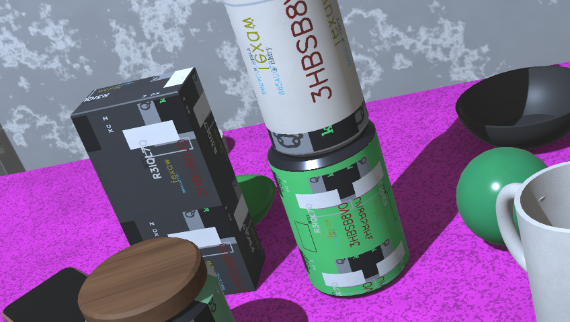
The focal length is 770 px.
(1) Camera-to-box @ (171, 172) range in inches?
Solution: 20.9 in
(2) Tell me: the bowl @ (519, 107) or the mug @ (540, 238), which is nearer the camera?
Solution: the mug
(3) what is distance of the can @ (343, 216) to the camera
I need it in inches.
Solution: 19.5 in
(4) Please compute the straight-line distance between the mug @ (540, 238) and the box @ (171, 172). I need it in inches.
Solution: 10.0 in
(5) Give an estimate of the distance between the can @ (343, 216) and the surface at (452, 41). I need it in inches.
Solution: 15.9 in
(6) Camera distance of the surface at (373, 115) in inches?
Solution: 30.6 in
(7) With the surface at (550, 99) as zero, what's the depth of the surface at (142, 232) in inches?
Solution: -4.3 in
